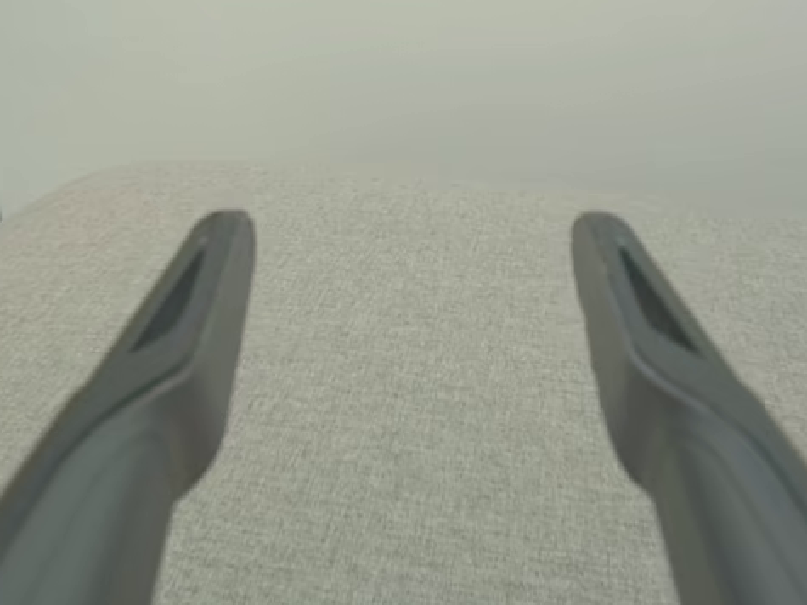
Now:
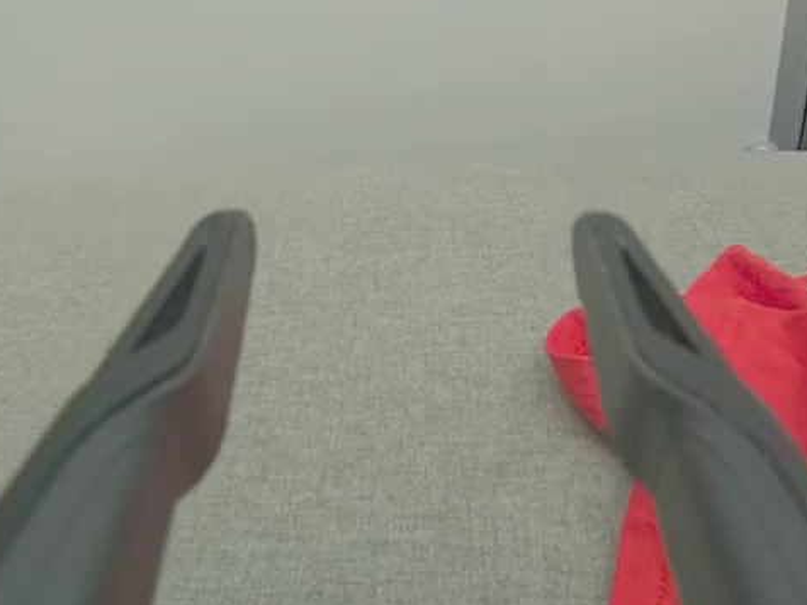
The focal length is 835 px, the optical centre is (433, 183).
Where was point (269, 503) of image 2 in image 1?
[401, 522]
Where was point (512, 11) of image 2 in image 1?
[653, 40]
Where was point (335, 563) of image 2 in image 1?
[468, 597]
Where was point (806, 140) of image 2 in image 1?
out of view
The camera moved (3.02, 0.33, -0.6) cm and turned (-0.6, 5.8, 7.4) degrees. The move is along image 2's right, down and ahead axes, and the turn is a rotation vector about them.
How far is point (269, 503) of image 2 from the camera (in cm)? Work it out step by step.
Match in image 1: (401, 522)
Lens distortion: small
Without the rotation = (401, 522) rotated by (0.6, -5.8, -7.4) degrees = (360, 521)
Parallax in x = 360 - 269 = 91 px
Pixels from centre = 360 - 433 = -73 px
Depth = (focal length * move right - pixels from centre * move ahead) / parallax = (835 * 3.02 - (-73) * (-0.6)) / 91 = (2521.7 - 43.8) / 91 = 2477.9 / 91 = 27.2 cm
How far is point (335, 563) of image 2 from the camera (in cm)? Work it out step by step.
Match in image 1: (468, 597)
Lens distortion: small
Without the rotation = (468, 597) rotated by (0.6, -5.8, -7.4) degrees = (436, 583)
Parallax in x = 436 - 335 = 101 px
Pixels from centre = 436 - 433 = 3 px
Depth = (focal length * move right - pixels from centre * move ahead) / parallax = (835 * 3.02 - 3 * (-0.6)) / 101 = (2521.7 - (-1.8)) / 101 = 2523.5 / 101 = 25.0 cm
